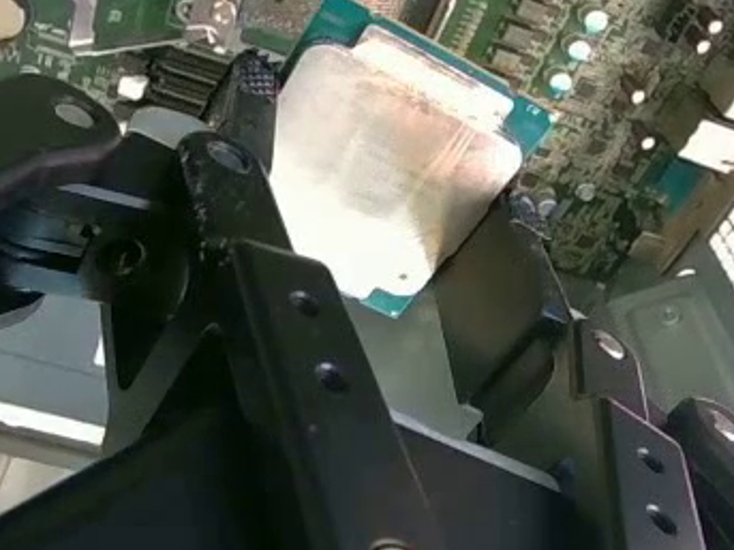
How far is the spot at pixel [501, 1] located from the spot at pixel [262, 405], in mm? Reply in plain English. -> The spot at pixel [501, 1] and the spot at pixel [262, 405] sit about 261 mm from each other.
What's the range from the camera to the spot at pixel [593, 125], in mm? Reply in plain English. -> The camera is separated from the spot at pixel [593, 125] by 338 mm.
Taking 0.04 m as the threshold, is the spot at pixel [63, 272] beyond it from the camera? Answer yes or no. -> Yes
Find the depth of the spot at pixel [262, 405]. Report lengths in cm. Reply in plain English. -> The estimated depth of the spot at pixel [262, 405] from the camera is 7.5 cm.
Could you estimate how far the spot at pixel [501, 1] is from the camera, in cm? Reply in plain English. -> The range from the camera to the spot at pixel [501, 1] is 30.4 cm.
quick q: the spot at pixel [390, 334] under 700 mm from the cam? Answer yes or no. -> Yes
